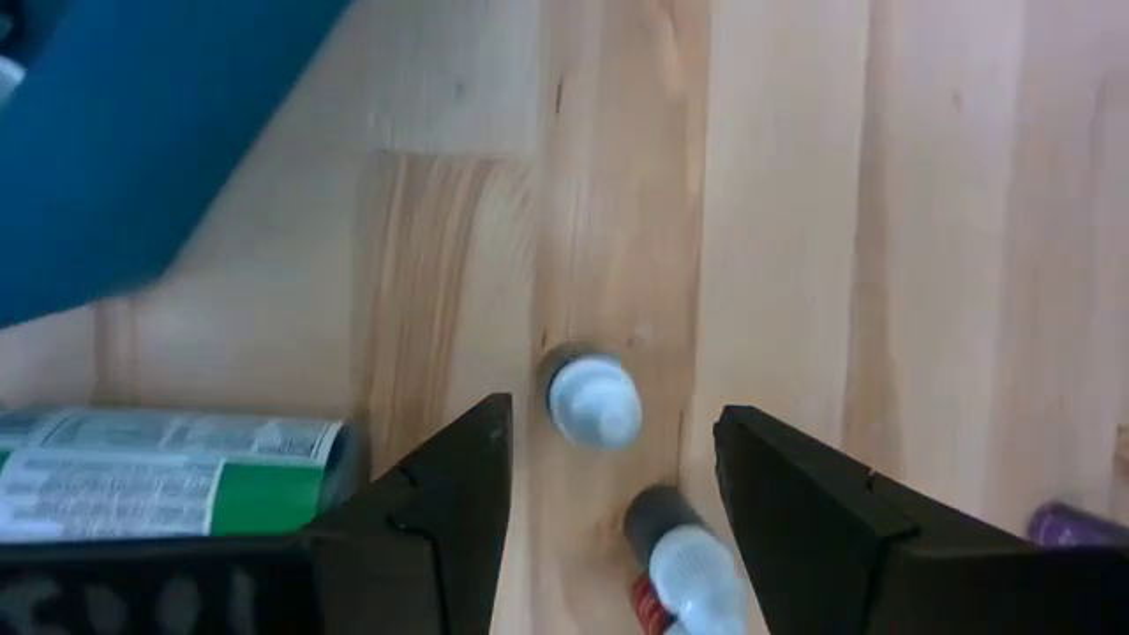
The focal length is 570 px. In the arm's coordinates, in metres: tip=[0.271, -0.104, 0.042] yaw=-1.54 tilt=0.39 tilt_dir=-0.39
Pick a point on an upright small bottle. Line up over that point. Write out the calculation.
Upright small bottle: at (591, 397)
Where the gripper would land: (605, 411)
Offset right in the picture ≈ -0.003 m
Offset up in the picture ≈ 0.003 m
Picture right, in the arm's axes = (cos(yaw), sin(yaw)) = (cos(-1.54), sin(-1.54)) = (0.031, -1.000)
Picture up, in the arm's axes = (-sin(yaw), cos(yaw)) = (1.000, 0.031)
Move = offset right · picture right + offset up · picture up = -0.003 · (0.031, -1.000) + 0.003 · (1.000, 0.031) = (0.003, 0.003) m
New position = tip + move = (0.271, -0.104) + (0.003, 0.003) = (0.274, -0.101) m
Distance to move = √(0.003² + 0.003²) = 0.004 m
Lined up to begin with (within 0.02 m)? 0.004 < 0.02, so yes
